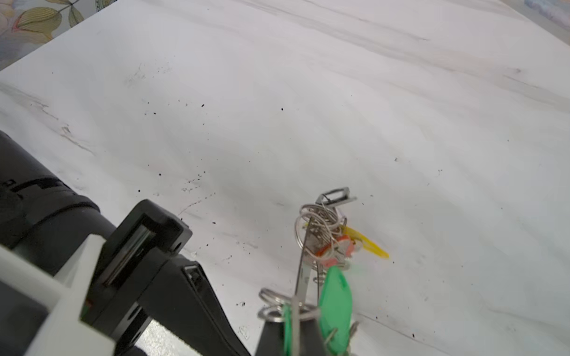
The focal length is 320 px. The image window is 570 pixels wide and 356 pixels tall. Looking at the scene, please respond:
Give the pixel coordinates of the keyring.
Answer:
[303, 266]

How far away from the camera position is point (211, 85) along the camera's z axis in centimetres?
43.7

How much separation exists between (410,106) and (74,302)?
393mm

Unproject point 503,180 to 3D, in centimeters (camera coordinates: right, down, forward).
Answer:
(24.6, 0.1, 35.3)

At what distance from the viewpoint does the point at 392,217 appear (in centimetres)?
35.3

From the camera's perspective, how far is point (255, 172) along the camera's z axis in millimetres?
387

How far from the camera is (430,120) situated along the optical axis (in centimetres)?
38.6

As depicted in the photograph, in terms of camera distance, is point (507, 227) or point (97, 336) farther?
point (507, 227)

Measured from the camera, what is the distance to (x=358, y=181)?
371 millimetres

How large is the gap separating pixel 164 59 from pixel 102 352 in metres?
0.450

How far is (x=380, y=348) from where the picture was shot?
315 millimetres

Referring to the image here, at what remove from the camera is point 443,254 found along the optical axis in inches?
13.21

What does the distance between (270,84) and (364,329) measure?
299 mm

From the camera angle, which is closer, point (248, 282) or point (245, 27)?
point (248, 282)

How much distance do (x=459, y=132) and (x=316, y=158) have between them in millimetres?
177

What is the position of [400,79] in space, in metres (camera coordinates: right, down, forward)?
(0.155, -0.124, 0.409)

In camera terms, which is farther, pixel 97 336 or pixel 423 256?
pixel 423 256

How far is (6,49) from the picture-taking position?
0.522 metres
